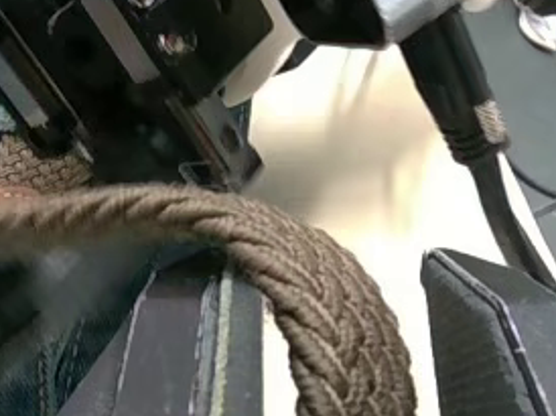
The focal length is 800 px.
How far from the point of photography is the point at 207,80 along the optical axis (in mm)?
154

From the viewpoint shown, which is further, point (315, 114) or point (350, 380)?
point (315, 114)

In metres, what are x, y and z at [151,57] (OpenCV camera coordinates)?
(-0.023, -0.027, 0.146)

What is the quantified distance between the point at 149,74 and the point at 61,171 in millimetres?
52

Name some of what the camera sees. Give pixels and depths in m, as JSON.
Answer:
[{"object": "braided belt", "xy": [335, 348], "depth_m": 0.080}]

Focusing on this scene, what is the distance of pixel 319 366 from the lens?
3.08 inches

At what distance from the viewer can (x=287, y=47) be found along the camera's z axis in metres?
0.17

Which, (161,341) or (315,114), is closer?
(161,341)

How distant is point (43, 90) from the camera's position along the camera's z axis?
15.5cm

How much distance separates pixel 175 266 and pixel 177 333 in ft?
0.04

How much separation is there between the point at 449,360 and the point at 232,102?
94mm

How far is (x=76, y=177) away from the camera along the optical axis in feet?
0.62

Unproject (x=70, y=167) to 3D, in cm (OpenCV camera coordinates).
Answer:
(-4.9, -0.9, 18.9)

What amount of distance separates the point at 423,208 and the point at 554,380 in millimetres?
268

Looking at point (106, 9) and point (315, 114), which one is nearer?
point (106, 9)

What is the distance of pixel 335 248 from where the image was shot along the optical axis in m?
0.09

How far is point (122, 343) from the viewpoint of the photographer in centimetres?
7.3

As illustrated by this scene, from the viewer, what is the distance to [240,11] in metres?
0.16
